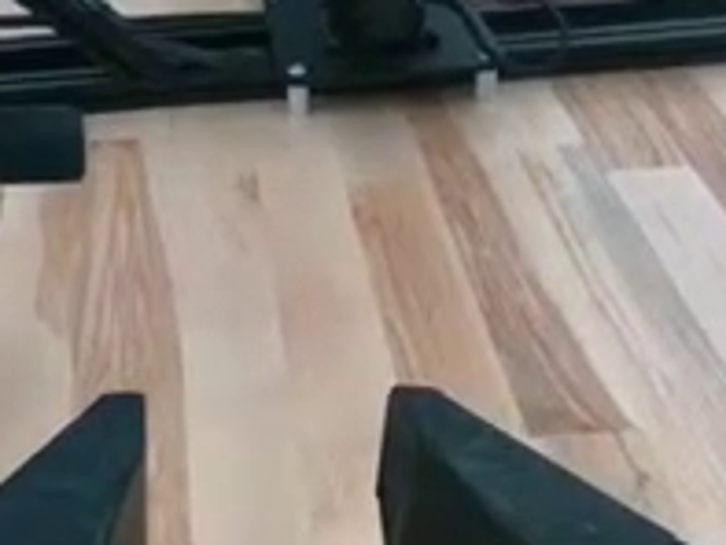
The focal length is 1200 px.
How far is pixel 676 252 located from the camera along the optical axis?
57.8 cm

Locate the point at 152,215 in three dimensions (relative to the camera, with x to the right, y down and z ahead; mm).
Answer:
(-107, -29, 597)

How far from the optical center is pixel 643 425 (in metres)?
0.486

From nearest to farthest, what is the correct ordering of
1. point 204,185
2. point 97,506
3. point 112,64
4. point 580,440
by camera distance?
point 97,506, point 580,440, point 204,185, point 112,64

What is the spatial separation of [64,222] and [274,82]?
0.163 meters

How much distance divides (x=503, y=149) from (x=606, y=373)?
0.595 feet

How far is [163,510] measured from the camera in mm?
439

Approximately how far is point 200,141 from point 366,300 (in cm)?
16.6

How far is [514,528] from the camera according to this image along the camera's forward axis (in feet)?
0.259

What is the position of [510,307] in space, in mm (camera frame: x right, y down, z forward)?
(62, 15, 542)

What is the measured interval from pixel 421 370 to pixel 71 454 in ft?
1.391

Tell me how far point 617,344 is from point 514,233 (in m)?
0.088

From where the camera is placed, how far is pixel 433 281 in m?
0.559

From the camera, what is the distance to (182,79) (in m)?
0.686

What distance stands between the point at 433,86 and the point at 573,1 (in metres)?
0.128

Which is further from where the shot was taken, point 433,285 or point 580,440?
point 433,285

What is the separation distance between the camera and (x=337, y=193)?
0.615 meters

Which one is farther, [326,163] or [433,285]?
[326,163]

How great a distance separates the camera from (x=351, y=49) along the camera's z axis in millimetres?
698

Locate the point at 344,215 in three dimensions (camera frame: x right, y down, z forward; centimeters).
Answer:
(-1.1, -2.9, 60.0)

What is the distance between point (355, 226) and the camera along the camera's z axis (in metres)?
0.591

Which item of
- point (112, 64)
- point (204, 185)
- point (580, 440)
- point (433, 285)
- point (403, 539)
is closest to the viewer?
point (403, 539)

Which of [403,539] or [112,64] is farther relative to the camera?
[112,64]
